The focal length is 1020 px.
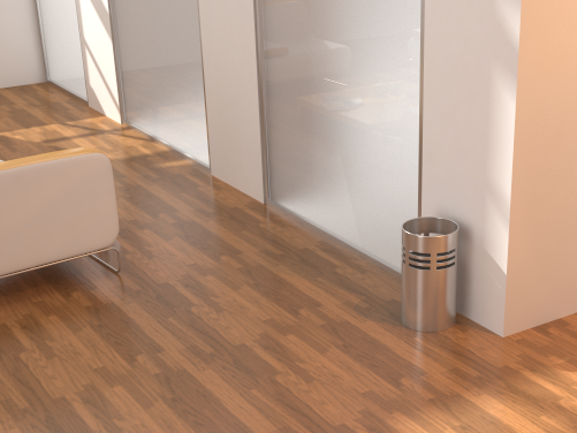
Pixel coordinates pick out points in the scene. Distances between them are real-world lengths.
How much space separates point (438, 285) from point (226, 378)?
1.00 meters

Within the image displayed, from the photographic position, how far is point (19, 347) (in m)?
4.47

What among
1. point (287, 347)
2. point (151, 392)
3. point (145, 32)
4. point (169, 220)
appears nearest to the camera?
point (151, 392)

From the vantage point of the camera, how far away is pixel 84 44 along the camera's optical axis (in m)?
8.30

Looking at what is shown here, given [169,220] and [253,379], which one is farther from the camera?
[169,220]

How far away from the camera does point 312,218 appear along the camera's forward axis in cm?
568

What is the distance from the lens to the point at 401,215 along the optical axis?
491 centimetres

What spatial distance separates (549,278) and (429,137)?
0.82 meters

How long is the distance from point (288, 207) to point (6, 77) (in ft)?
14.2

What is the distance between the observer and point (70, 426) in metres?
3.83

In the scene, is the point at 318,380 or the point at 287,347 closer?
the point at 318,380

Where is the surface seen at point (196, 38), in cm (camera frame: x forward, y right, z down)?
(652, -57, -110)

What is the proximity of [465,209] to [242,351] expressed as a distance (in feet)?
3.76

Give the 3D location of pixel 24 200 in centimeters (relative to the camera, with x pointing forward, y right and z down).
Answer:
(477, -120, -7)

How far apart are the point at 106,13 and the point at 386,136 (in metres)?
3.54

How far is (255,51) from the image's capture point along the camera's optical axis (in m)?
5.83

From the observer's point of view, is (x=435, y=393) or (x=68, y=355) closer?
(x=435, y=393)

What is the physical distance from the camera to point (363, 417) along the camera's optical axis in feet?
12.4

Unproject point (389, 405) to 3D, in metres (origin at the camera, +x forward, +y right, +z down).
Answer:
(3.86, 0.39, 0.73)

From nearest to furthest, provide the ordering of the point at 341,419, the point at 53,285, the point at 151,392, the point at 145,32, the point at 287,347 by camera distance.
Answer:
the point at 341,419, the point at 151,392, the point at 287,347, the point at 53,285, the point at 145,32

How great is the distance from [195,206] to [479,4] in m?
2.54

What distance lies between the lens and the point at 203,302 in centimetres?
483

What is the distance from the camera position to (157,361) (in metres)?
4.29
